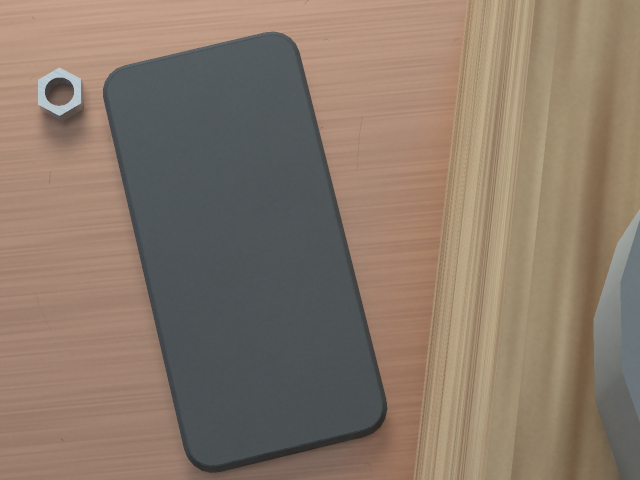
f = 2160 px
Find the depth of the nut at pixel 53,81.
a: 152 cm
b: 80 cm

b

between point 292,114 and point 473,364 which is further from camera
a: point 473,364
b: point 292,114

b

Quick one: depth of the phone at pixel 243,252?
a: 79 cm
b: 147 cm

a

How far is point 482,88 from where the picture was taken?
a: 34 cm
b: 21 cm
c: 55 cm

c

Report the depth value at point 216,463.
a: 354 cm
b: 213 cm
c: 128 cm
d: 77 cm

d

